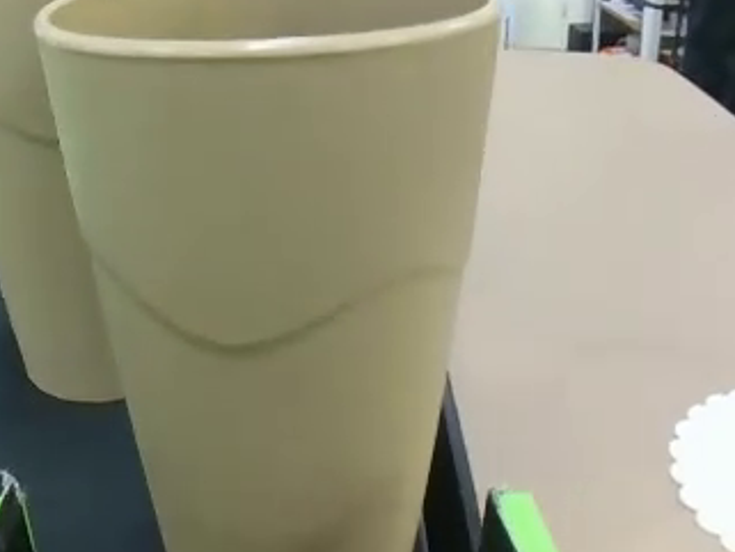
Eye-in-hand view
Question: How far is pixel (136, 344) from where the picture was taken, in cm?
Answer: 15.1

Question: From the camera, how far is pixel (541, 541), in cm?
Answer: 12.2

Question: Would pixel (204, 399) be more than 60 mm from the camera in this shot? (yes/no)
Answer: yes

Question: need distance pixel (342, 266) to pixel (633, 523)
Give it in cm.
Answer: 16.5

